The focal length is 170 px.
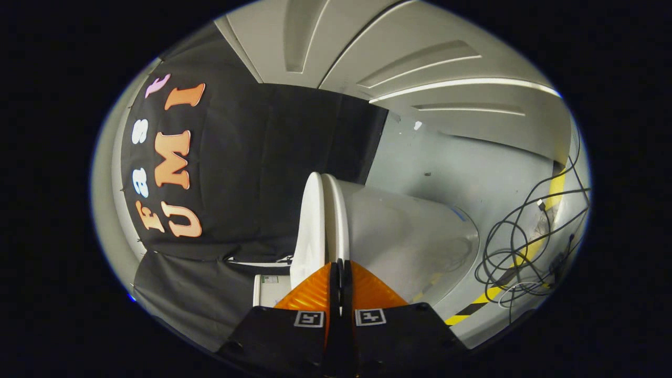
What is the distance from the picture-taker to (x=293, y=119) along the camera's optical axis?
545mm

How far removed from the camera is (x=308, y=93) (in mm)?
500

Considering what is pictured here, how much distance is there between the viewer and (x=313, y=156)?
2.125 feet

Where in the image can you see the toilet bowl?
[409, 231]

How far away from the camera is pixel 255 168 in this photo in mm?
619

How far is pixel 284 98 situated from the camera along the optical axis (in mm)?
493

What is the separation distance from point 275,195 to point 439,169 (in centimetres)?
63.1

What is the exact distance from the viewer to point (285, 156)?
0.621m

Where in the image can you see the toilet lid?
[310, 231]

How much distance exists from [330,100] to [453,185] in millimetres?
513

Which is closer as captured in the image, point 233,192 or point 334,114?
point 334,114

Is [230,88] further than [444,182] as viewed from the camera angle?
Yes

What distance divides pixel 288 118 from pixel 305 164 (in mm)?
216

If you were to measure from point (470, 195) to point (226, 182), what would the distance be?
0.804 m

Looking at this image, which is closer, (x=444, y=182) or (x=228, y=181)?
(x=444, y=182)

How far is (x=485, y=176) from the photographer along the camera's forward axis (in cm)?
20.2

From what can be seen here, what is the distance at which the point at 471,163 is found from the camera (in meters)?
0.231

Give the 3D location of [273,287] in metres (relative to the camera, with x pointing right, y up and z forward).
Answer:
(-0.251, -0.391, 0.522)

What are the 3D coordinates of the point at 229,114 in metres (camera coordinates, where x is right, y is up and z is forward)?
(-0.415, 0.347, 0.473)
